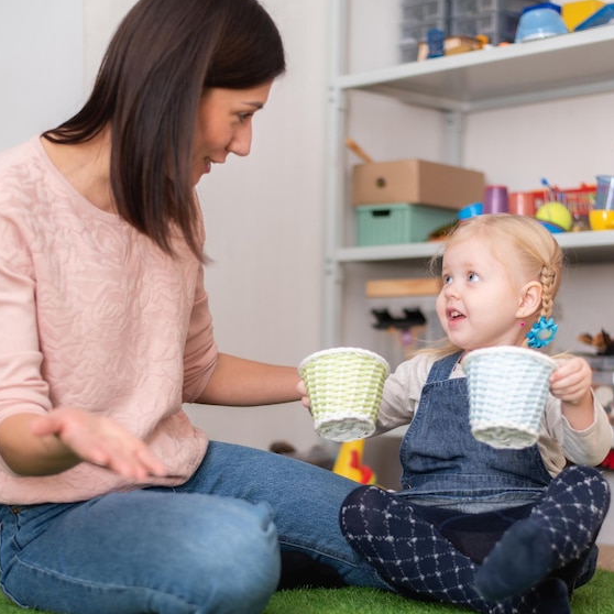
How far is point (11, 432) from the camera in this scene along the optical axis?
1.08 m

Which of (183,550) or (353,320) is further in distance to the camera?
(353,320)

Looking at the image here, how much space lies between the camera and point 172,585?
3.60 feet

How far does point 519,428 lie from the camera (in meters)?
1.12

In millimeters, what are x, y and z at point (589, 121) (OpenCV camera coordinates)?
(677, -444, 2610)

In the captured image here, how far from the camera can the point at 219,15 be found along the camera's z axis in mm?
1248

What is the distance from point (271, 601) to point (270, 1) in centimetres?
151

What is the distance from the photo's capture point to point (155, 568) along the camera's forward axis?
1109 mm

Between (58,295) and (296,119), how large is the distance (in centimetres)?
136

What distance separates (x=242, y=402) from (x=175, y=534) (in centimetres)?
46

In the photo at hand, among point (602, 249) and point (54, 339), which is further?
point (602, 249)

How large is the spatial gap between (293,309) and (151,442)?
3.95 feet

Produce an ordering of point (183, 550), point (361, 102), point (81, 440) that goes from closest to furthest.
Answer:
point (81, 440) → point (183, 550) → point (361, 102)

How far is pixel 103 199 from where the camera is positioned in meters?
1.30

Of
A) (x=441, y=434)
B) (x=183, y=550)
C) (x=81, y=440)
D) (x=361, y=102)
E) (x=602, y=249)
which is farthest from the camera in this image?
(x=361, y=102)

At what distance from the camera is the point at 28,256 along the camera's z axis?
1.22m

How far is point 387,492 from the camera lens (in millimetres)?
1373

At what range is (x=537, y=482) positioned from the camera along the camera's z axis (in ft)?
4.52

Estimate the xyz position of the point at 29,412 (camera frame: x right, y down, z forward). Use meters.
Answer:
(-0.28, 0.11, 1.10)

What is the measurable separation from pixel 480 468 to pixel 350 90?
1444 millimetres

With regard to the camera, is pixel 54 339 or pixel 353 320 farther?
pixel 353 320

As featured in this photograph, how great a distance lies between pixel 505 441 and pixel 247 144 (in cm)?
48

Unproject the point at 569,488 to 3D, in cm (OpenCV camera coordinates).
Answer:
(29, 20, 120)
